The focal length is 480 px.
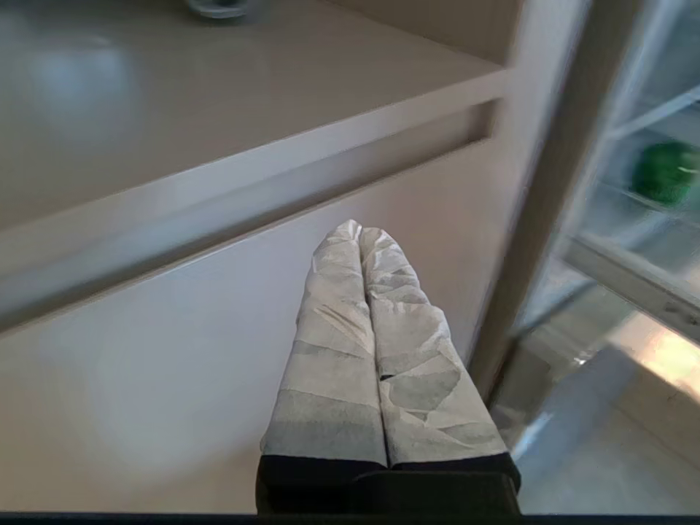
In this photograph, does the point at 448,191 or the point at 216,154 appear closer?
the point at 216,154

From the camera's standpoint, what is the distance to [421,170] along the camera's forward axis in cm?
31.5

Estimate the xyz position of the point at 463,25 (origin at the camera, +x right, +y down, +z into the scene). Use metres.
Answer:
(0.072, -0.152, 0.311)

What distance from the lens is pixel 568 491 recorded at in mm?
1277

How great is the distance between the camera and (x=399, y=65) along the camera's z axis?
0.990 ft

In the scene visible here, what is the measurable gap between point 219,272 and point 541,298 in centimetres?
41.0

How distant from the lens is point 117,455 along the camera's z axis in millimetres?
290

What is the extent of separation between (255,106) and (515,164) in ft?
0.729

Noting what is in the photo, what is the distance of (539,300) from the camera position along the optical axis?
548 mm

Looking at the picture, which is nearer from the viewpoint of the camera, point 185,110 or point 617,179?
point 185,110

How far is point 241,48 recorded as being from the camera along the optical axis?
314mm

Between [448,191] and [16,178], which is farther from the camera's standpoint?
[448,191]

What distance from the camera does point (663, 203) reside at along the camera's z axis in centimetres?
63.3

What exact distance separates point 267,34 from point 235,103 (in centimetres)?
10.9

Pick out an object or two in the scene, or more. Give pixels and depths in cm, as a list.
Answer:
- bench (70, 131): 22.7 cm

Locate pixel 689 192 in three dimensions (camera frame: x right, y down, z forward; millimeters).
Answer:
(431, -89, 632)

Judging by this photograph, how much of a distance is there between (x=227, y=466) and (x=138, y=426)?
0.398ft

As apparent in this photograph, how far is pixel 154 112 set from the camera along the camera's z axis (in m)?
0.244
